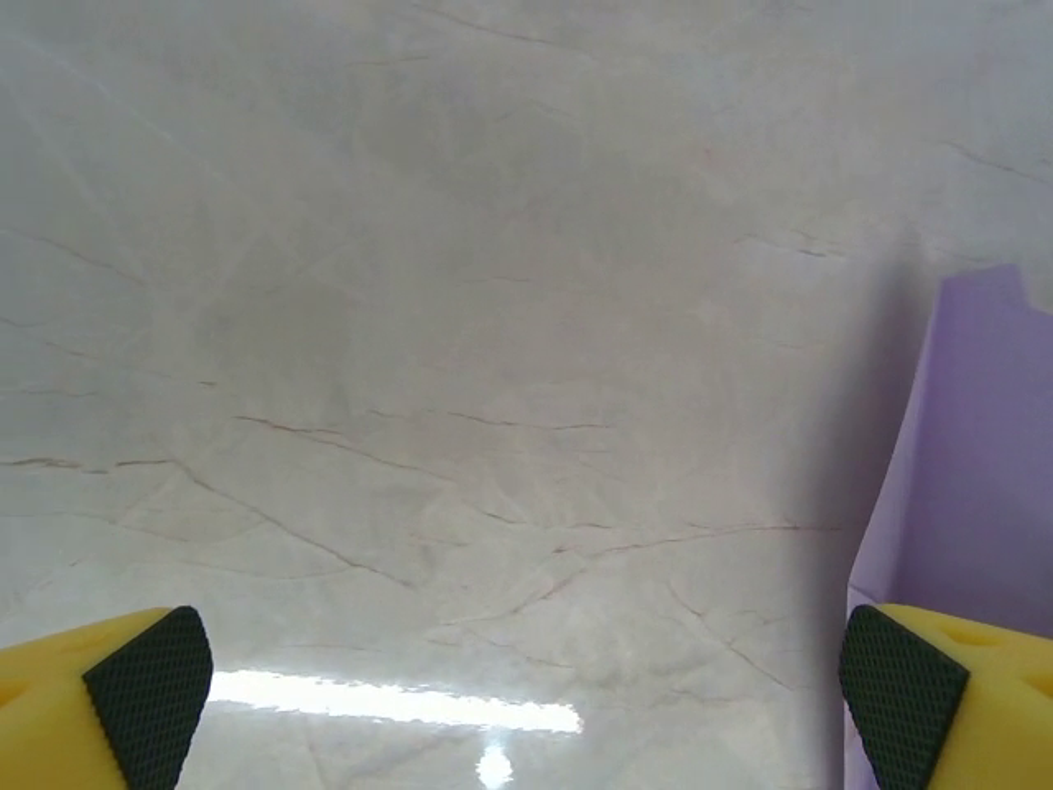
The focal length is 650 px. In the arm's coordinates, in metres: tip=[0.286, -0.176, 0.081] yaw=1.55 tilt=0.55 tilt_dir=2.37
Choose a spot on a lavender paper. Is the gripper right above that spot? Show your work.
Lavender paper: pixel (960, 534)
Where the gripper would land: (416, 532)
Gap right in the picture ≈ 0.182 m
Gap up in the picture ≈ -0.019 m
Picture right, in the arm's axes = (cos(yaw), sin(yaw)) = (cos(1.55), sin(1.55)) = (0.021, 1.000)
Picture up, in the arm's axes = (-sin(yaw), cos(yaw)) = (-1.000, 0.021)
Move = gap right × picture right + gap up × picture up = 0.182 × (0.021, 1.000) + (-0.019) × (-1.000, 0.021) = (0.023, 0.182) m
Goal = tip + move = (0.286, -0.176) + (0.023, 0.182) = (0.309, 0.006) m
Distance to move = √(0.023² + 0.182²) = 0.183 m
Lined up (within 0.02 m)? 0.183 ≥ 0.02, so no
